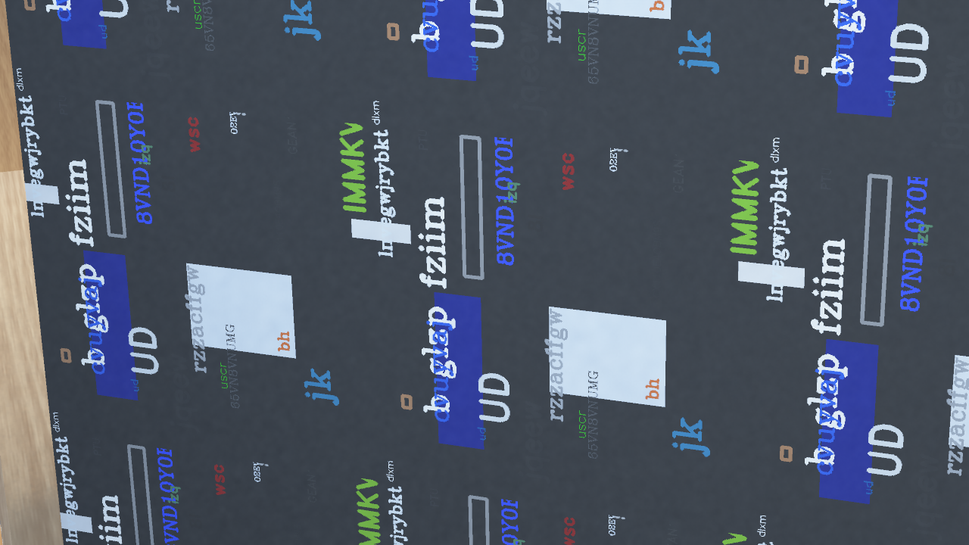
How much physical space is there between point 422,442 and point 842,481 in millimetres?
65

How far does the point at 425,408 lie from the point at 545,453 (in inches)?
0.77

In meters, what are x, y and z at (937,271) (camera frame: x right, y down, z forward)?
(0.062, 0.000, 0.295)

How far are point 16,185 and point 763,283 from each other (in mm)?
468

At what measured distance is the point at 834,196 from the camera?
29.6 cm

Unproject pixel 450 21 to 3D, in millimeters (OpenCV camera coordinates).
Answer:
(-5, -35, 305)

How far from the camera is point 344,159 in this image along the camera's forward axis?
0.32 m

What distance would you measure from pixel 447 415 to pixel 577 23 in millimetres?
67

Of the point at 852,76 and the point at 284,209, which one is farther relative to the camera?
the point at 284,209

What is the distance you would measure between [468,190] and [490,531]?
0.06 m

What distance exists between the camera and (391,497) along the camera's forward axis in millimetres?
339

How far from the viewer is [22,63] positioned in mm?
331

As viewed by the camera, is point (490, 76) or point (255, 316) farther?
point (255, 316)

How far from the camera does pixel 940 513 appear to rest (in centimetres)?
30.9

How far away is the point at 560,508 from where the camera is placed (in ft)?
1.08

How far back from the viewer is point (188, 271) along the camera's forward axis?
335mm

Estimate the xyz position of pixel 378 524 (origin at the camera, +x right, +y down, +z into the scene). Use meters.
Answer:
(-0.017, 0.040, 0.341)

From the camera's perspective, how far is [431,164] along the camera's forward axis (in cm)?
31.4

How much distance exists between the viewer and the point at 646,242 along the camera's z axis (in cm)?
30.8

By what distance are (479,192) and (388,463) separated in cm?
4.9
